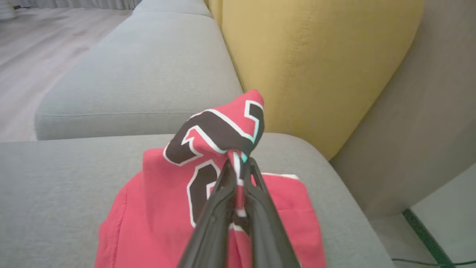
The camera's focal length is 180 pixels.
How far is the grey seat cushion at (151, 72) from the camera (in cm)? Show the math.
True size ~ 50.5 cm
Edge pixels: (62, 77), (233, 68)
Size in pixels = sqrt((233 - 62)**2 + (77 - 68)**2) = 171 px
Depth = focal length * true size / size in pixels = 180 * 50.5 / 171 = 53.2 cm
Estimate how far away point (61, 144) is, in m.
0.304
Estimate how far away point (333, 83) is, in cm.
41.6
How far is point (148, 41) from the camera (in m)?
0.688
